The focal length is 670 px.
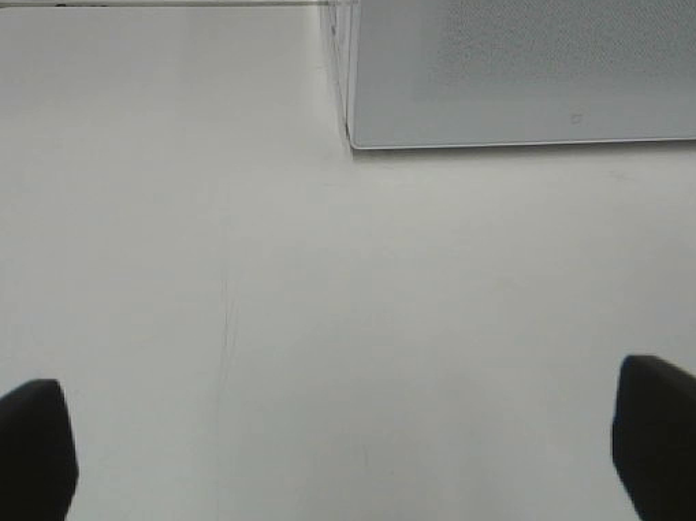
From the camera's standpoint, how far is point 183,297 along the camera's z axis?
1.477ft

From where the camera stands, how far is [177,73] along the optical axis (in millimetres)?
623

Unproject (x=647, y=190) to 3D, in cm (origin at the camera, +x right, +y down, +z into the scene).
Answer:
(23.3, -5.4, 52.7)

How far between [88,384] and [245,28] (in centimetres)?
41.4

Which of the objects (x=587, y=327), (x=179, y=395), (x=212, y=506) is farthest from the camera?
(x=587, y=327)

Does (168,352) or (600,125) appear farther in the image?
(600,125)

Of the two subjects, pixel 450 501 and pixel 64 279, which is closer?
pixel 450 501

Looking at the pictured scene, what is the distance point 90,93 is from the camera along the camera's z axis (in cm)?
59.9

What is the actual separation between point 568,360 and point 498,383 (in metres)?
0.049

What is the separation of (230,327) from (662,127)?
1.240ft

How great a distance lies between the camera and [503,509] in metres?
0.362

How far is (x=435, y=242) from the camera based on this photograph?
48.9 centimetres

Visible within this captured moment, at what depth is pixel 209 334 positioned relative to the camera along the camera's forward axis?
17.00 inches

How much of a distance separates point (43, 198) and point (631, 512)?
44.4 centimetres

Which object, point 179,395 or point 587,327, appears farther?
point 587,327

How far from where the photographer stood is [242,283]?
1.507ft

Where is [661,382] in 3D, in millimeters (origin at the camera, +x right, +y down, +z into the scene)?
(49, 19, 107)

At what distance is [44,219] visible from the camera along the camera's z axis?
1.625 ft

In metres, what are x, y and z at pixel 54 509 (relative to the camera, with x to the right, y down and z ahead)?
(-0.049, 0.041, 0.113)

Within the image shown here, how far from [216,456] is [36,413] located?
284 mm

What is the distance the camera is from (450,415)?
39.8 centimetres

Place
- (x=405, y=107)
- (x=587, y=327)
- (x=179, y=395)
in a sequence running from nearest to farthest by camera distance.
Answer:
(x=179, y=395) < (x=587, y=327) < (x=405, y=107)

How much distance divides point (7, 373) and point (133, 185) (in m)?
0.173
